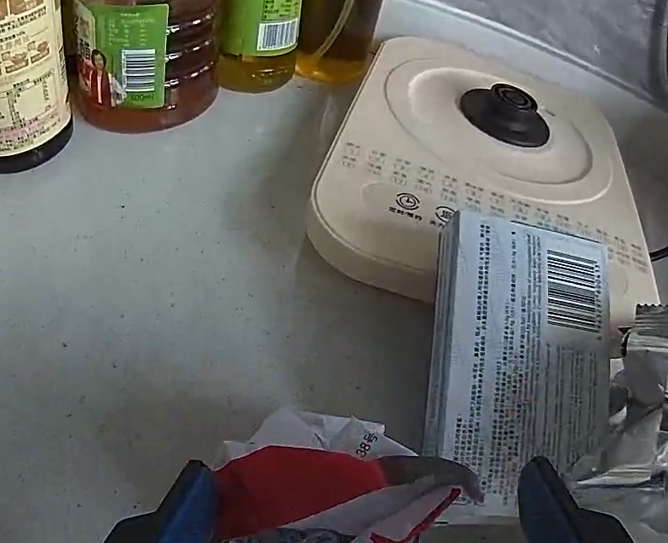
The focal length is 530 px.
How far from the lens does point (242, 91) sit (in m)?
0.31

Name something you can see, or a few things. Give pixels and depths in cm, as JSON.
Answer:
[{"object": "crumpled red-and-white wrapper", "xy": [332, 520], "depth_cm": 10.6}, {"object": "table", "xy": [128, 332], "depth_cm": 19.1}, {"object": "flat grey barcode packet", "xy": [515, 358], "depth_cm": 16.4}]

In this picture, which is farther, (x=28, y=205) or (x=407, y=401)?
(x=28, y=205)

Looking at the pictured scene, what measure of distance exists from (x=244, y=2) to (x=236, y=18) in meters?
0.01

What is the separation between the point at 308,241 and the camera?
23.8 centimetres

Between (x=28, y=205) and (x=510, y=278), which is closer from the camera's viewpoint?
(x=510, y=278)

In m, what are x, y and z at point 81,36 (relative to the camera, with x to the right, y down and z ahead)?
(-0.131, -0.125, 0.231)

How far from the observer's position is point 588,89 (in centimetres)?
33.7

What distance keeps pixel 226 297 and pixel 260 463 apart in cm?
10.6

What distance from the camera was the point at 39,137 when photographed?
0.761 ft

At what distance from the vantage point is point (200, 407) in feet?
0.58

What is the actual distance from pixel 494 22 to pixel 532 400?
0.978ft

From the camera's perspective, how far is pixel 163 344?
191 millimetres

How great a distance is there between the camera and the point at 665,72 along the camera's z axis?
0.32 m

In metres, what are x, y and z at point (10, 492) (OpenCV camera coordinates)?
(-0.112, 0.071, 0.142)

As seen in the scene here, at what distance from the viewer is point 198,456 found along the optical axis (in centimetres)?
16.5

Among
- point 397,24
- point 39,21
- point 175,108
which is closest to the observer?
point 39,21

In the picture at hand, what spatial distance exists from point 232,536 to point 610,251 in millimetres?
213
